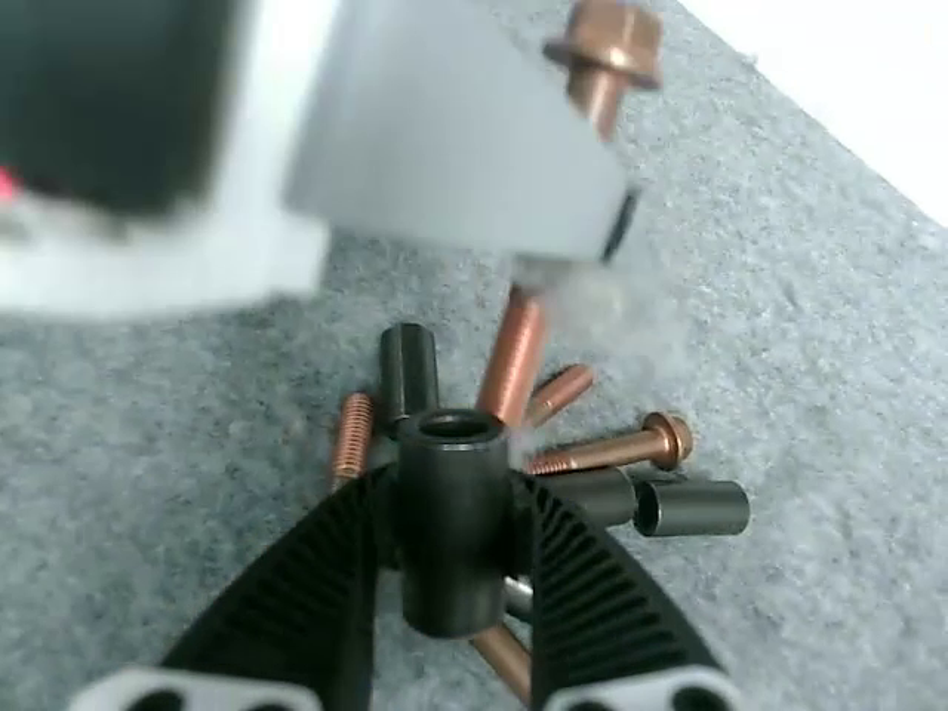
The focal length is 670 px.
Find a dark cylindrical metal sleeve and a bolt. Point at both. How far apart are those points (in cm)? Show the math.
Dark cylindrical metal sleeve: pixel (673, 507), depth ≈ 20.2 cm
Bolt: pixel (662, 443), depth ≈ 21.9 cm
Gap in the image plane ≈ 1.7 cm
Depth gap = 21.9 − 20.2 = 1.7 cm
Straight-line distance = √(gap in the image plane² + depth gap²) = √(1.7² + 1.7²) = 2.4 cm
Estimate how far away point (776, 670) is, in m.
0.197
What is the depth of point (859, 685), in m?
0.203
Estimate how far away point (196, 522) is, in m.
0.169
